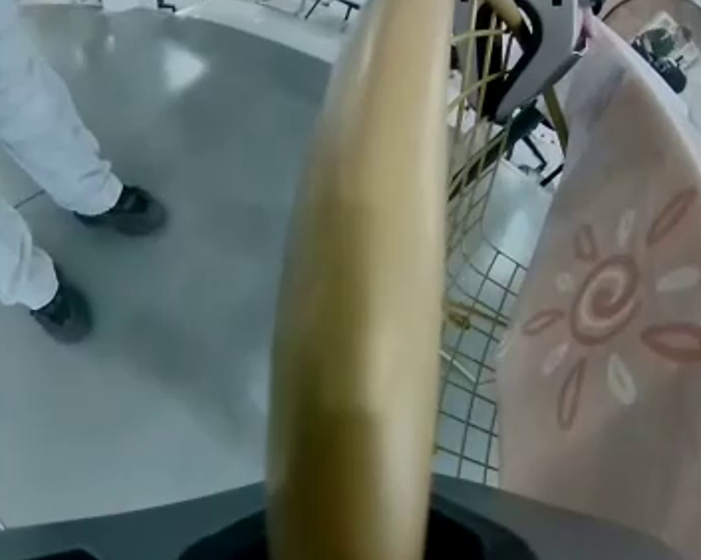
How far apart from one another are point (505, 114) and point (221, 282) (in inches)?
30.94

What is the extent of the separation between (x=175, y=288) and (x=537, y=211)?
1.57 meters

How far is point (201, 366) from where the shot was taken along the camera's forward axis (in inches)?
28.14

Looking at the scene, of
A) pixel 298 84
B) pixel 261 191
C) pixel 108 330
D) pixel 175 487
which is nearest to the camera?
pixel 175 487

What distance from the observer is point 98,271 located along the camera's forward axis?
2.422 feet

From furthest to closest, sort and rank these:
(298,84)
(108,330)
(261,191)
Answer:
(298,84), (261,191), (108,330)

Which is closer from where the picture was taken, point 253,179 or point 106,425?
point 106,425

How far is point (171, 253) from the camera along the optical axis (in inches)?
32.03

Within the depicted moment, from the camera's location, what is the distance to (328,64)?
1357mm

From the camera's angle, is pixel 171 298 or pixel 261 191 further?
pixel 261 191

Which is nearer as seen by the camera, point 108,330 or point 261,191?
point 108,330

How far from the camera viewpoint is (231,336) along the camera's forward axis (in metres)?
0.76

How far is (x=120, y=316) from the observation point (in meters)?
0.71

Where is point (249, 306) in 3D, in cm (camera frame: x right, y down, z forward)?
(-28.0, 7.0, 80.7)

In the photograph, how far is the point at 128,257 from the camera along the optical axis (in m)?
0.78

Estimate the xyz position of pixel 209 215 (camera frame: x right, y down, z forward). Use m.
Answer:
(-0.433, -0.205, 0.890)

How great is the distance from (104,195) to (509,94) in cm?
92.5

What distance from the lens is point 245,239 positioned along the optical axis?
34.84 inches

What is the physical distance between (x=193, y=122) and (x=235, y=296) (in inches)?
28.87

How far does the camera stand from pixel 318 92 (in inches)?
48.93

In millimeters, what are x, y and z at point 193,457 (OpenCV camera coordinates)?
(-397, 427, 620)

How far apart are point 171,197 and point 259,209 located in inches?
11.25

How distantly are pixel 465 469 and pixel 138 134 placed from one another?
1625 millimetres
